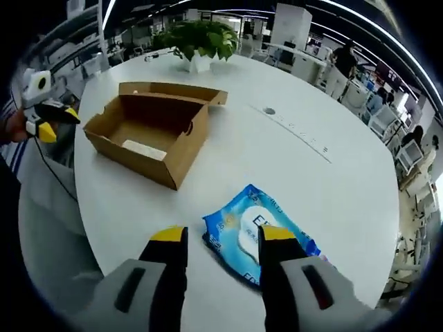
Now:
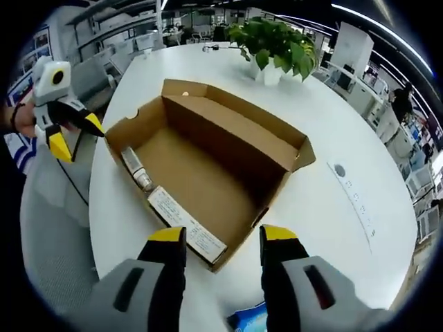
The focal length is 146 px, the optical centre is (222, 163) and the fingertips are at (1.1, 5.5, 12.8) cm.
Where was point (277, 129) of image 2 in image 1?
[203, 95]
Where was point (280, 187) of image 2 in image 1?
[202, 114]
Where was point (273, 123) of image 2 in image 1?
[202, 92]
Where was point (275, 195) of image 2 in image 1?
[198, 114]
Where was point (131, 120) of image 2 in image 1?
[101, 115]
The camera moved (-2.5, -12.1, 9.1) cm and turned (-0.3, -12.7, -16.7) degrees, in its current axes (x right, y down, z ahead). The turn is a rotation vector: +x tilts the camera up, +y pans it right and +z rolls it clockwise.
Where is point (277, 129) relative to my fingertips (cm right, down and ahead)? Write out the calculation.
Same point in image 1: (203, 95)
Lens distortion: too large to triangulate
Estimated depth ≈ 30.5 cm
Right of the camera ≈ 12.5 cm
Down from the camera ≈ -7.6 cm
Offset = (right, down, depth) - fingertips = (12.5, -7.6, 30.5) - (1.1, 5.5, 12.8) = (11.4, -13.1, 17.7) cm
Between the fingers? no
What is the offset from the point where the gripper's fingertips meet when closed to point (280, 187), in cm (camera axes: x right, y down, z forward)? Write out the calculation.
Same point in image 1: (202, 114)
Lens distortion: too large to triangulate
Estimated depth ≈ 16.0 cm
Right of the camera ≈ 6.9 cm
Down from the camera ≈ 2.8 cm
Offset = (right, down, depth) - fingertips = (6.9, 2.8, 16.0) - (1.1, 5.5, 12.8) = (5.8, -2.7, 3.2) cm
Between the fingers? no
